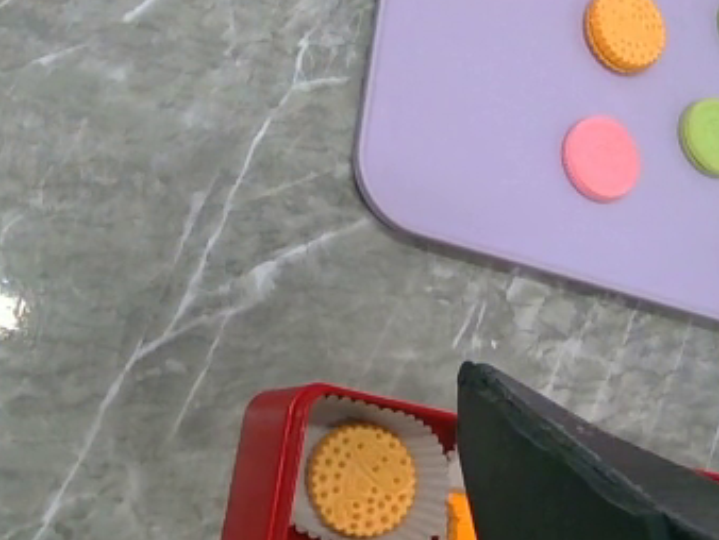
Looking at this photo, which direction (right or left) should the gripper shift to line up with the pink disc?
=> right
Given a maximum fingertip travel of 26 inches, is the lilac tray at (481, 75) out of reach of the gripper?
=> nope
